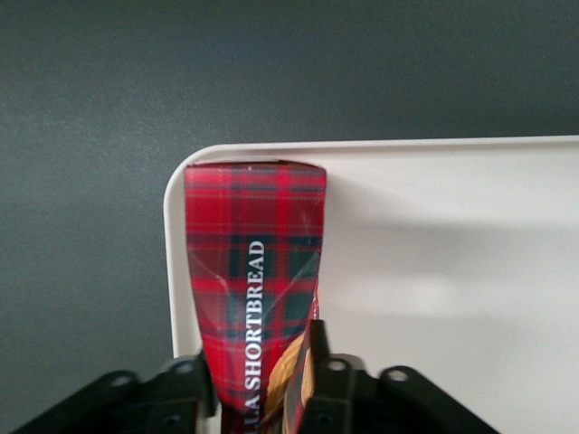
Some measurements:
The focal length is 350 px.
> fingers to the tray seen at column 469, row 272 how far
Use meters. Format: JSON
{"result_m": 0.127}
